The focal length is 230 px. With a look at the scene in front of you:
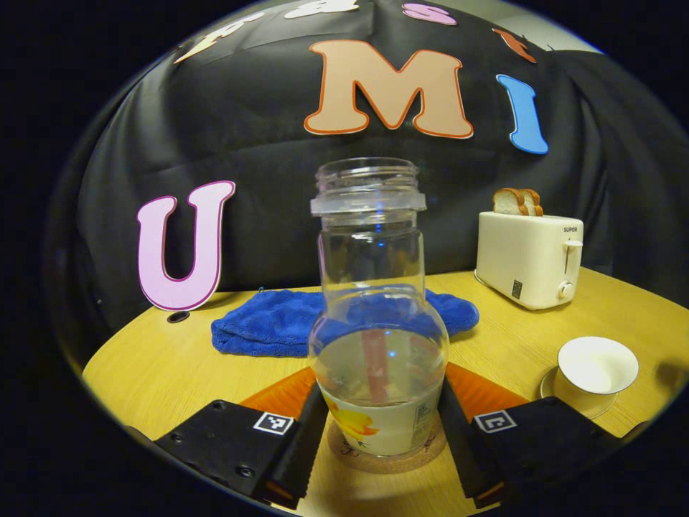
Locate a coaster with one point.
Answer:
(388, 465)

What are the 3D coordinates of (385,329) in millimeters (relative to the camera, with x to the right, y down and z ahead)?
(14, 28, 76)

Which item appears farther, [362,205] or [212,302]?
[212,302]

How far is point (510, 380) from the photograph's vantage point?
0.137 metres

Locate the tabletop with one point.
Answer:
(161, 366)

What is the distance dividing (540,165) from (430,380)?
62.7cm

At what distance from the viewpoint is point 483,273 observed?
15.67 inches

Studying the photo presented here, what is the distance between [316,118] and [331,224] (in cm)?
41.1

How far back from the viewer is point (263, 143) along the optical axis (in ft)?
1.246

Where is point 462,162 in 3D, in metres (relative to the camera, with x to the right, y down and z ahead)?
(0.230, -0.226, 0.384)

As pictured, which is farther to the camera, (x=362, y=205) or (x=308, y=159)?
(x=308, y=159)

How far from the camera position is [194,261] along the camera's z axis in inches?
15.69

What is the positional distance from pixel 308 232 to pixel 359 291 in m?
0.376

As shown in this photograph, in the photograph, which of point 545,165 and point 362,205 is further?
point 545,165

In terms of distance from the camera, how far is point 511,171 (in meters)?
0.390

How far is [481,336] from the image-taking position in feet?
0.733

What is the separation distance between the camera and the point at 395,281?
0.246ft

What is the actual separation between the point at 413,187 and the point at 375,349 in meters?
0.066

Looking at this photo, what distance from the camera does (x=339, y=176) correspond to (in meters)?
0.071
